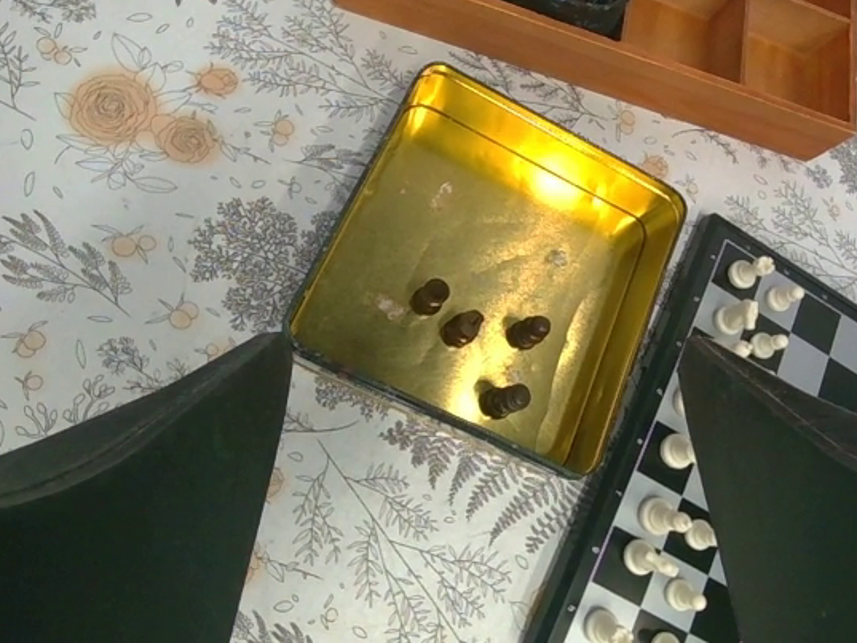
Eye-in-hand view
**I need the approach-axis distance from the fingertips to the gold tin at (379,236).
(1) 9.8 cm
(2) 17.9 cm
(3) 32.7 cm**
(2)

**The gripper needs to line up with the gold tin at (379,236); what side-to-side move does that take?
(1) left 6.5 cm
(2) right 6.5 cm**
(1)

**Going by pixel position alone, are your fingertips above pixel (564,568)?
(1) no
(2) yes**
(2)

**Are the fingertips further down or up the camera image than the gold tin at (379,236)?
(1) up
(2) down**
(2)

